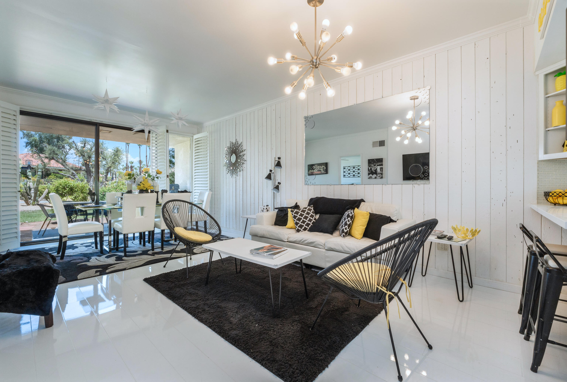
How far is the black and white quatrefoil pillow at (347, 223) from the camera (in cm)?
305.5
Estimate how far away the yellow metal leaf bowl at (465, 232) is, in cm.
241.2
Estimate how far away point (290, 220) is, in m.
3.656
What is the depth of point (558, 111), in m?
2.148
